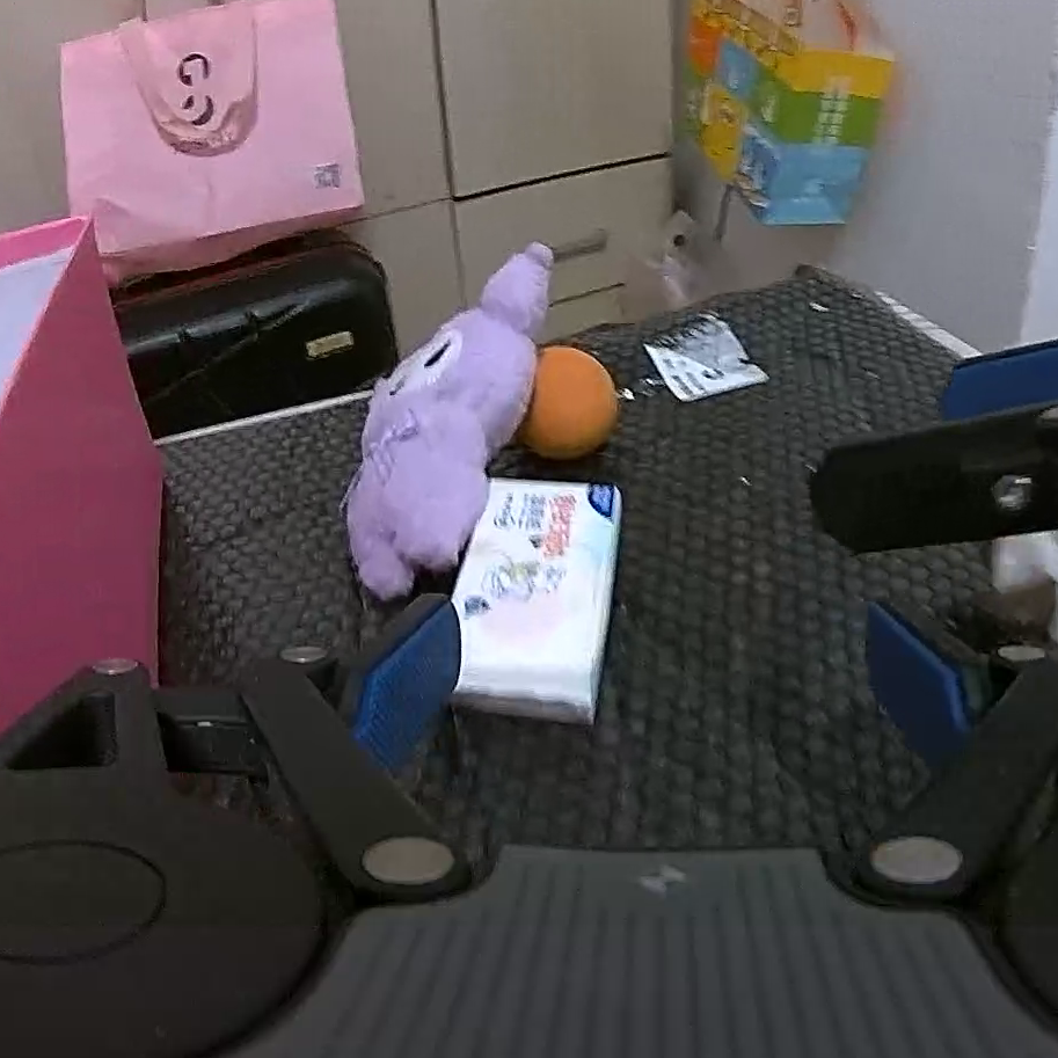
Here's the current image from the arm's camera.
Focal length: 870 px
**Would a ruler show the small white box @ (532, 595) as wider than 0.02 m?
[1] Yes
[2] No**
[1] Yes

